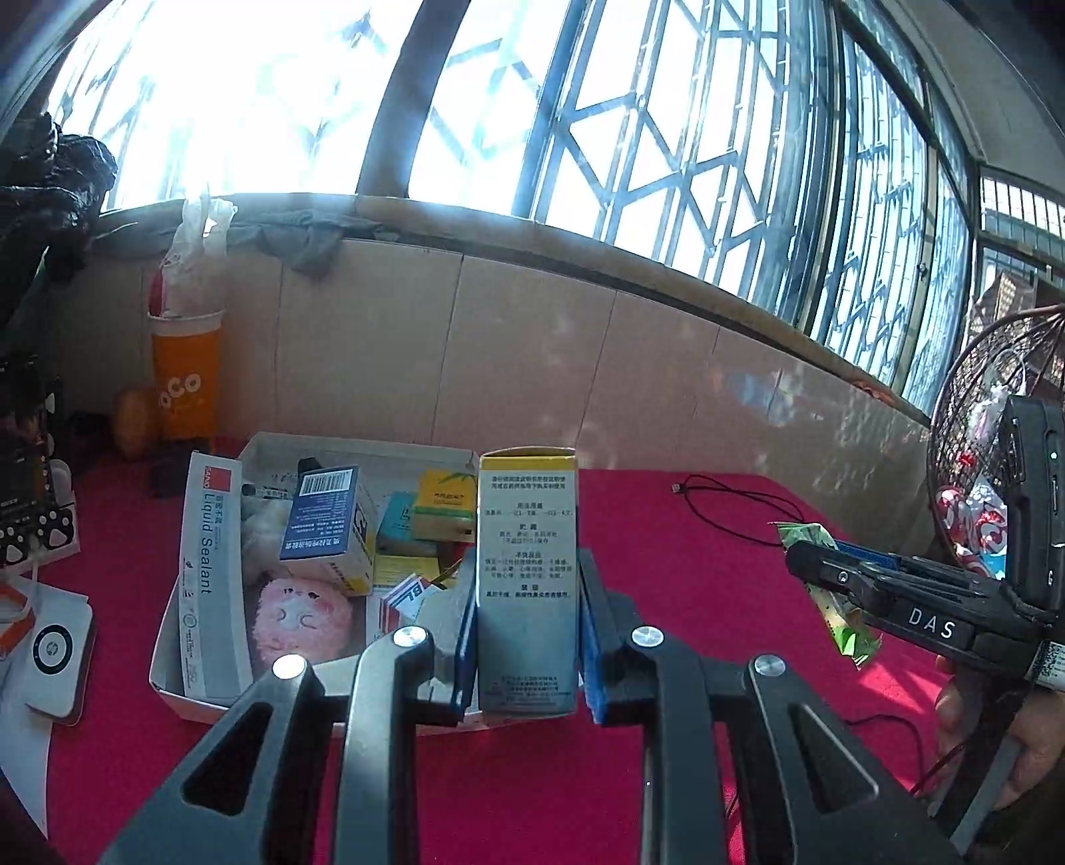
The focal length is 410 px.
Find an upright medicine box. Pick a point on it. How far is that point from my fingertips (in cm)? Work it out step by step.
Where the fingertips would meet: pixel (527, 557), depth ~ 13.1 cm
Upright medicine box: pixel (528, 571), depth ~ 9.5 cm
Ahead = object depth - fingertip depth = 9.5 - 13.1 = -3.6 cm
Right of the fingertips ~ 0.0 cm
Down from the fingertips ~ -0.6 cm
Total distance = sqrt(ahead**2 + right**2 + down**2) = sqrt((-3.6)**2 + 0.0**2 + (-0.6)**2) = 3.6 cm
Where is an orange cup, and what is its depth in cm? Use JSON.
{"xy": [182, 379], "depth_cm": 28.5}
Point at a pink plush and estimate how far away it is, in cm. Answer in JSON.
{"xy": [303, 615], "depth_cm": 20.0}
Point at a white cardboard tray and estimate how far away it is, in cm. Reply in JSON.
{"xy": [347, 448], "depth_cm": 41.0}
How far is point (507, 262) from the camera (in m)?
0.433
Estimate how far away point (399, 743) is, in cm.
5.1
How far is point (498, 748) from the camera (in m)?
0.197
